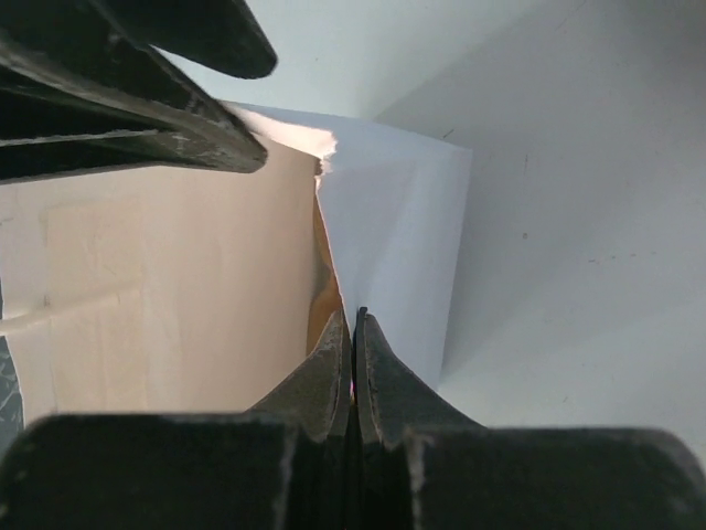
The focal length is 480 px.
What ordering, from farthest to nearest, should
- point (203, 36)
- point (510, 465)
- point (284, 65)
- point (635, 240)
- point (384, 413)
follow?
point (284, 65), point (635, 240), point (203, 36), point (384, 413), point (510, 465)

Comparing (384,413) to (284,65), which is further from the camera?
(284,65)

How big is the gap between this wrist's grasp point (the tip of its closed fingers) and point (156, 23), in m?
0.10

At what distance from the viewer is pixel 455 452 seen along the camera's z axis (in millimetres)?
32

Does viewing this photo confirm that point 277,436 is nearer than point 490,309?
Yes

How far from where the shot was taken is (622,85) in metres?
0.36

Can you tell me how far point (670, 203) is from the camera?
0.36 meters

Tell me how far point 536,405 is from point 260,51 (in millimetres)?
376

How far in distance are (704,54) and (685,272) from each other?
0.16m

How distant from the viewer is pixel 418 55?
384mm

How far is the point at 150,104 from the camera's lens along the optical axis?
10.2 cm

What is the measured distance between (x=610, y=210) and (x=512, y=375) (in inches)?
6.24

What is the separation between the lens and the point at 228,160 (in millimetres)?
146

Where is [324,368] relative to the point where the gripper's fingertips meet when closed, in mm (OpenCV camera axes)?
(-6, 4, -53)

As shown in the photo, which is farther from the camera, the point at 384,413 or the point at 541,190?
the point at 541,190

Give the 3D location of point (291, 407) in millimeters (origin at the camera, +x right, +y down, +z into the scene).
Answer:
(-10, 23, 78)

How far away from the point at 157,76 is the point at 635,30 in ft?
1.26

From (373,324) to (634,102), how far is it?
13.52 inches

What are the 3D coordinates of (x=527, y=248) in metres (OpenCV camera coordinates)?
(0.144, -0.013, 0.390)

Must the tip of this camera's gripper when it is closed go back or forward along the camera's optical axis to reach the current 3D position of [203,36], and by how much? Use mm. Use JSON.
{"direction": "back", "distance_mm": 19}

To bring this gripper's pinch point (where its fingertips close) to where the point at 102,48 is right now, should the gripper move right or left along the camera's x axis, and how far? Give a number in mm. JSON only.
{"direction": "left", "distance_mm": 45}

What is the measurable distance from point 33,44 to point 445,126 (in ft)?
1.14

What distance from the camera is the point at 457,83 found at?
1.252 feet

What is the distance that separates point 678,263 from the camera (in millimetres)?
370

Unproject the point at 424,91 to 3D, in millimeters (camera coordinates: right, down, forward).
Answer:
(58, -142, 387)

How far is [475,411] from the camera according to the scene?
1.375 feet

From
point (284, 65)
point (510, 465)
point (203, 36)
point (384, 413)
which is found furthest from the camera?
point (284, 65)
